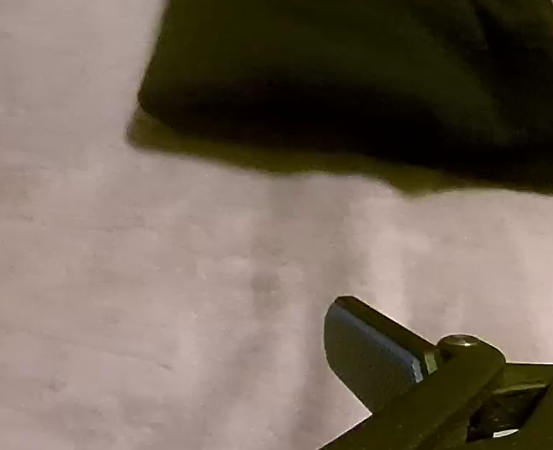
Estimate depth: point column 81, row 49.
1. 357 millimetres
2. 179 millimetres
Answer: 1.
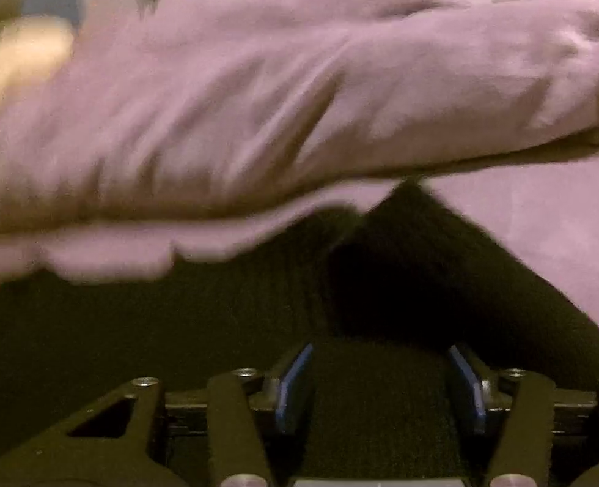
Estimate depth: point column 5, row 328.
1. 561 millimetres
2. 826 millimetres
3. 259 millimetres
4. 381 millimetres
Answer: 3.
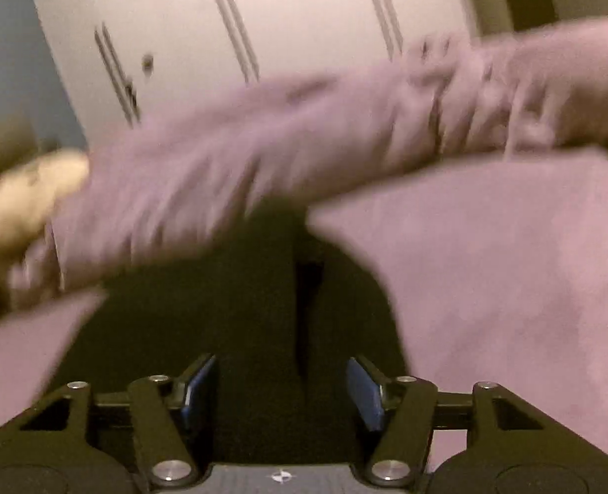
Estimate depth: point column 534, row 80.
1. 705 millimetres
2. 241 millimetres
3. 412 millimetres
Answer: 3.
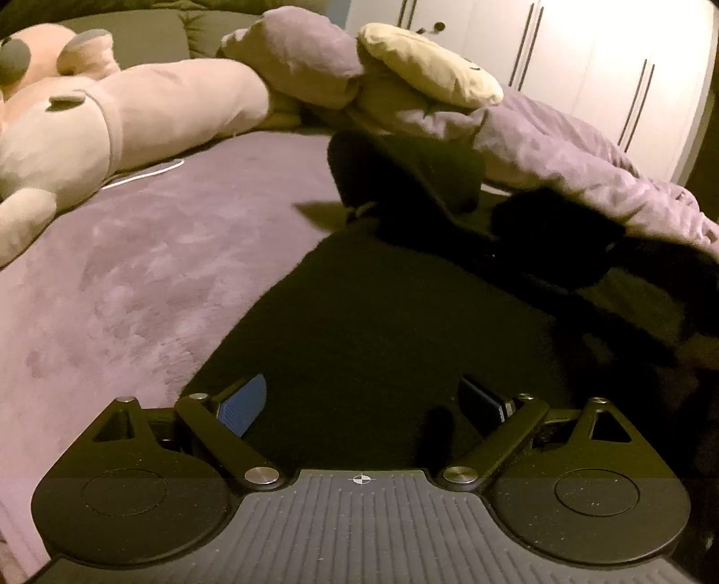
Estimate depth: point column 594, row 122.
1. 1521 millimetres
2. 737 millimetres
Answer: 1.
